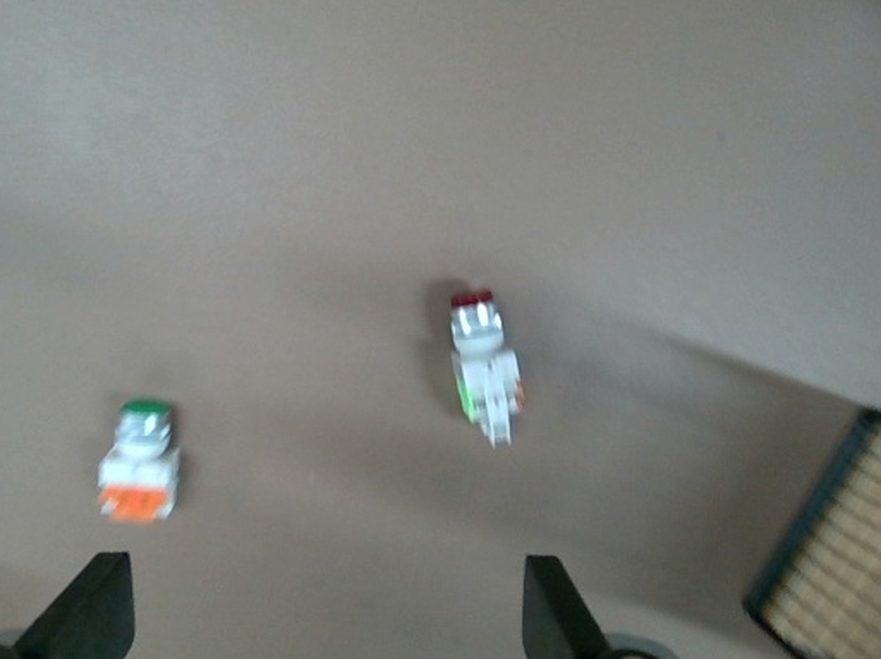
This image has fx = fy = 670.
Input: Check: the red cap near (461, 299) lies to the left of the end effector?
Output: No
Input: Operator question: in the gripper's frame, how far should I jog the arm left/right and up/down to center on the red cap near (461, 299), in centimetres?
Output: right: 6.1 / up: 6.6
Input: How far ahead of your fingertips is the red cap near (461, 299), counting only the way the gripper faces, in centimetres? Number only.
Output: 21.7
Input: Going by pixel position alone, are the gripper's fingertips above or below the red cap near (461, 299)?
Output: Below
